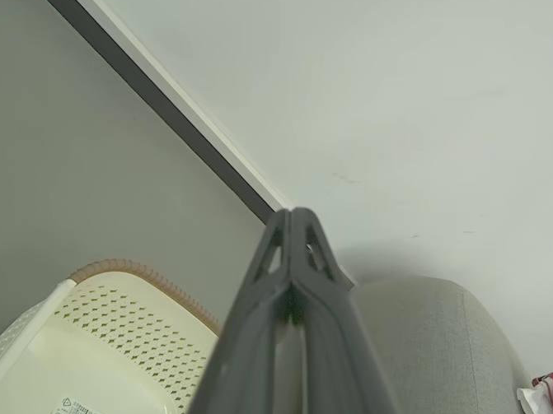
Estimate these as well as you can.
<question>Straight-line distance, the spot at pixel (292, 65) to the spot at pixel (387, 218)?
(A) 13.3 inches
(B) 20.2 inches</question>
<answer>(A) 13.3 inches</answer>
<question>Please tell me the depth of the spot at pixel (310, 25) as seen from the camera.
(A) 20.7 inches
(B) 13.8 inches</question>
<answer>(A) 20.7 inches</answer>
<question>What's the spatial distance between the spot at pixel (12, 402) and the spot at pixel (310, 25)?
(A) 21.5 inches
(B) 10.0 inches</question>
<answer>(A) 21.5 inches</answer>
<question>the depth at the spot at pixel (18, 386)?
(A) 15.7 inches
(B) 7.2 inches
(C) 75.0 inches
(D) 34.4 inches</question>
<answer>(A) 15.7 inches</answer>
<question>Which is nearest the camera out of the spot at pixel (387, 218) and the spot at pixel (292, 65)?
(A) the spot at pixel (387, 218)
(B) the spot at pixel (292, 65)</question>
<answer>(B) the spot at pixel (292, 65)</answer>
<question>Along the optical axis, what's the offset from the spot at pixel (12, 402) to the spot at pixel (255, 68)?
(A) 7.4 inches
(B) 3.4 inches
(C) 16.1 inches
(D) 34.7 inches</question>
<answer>(A) 7.4 inches</answer>
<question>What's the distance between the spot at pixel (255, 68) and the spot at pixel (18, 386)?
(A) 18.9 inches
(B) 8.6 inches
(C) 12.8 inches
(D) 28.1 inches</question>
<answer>(A) 18.9 inches</answer>
